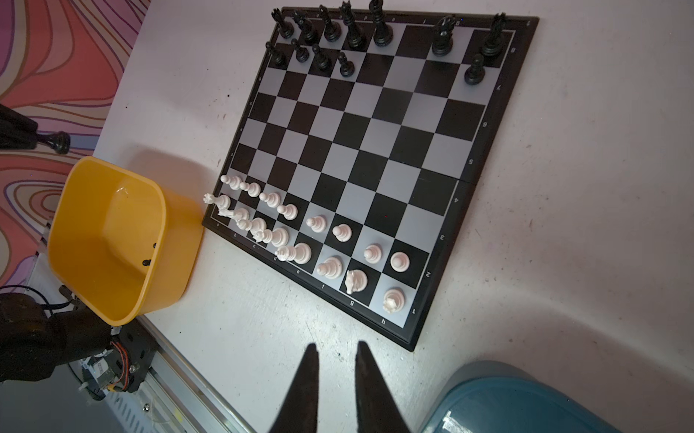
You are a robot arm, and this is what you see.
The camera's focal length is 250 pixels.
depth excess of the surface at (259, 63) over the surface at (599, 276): 14.3 cm
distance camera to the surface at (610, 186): 19.9 cm
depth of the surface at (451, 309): 22.2 cm
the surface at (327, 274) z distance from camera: 23.3 cm
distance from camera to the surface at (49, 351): 27.6 cm
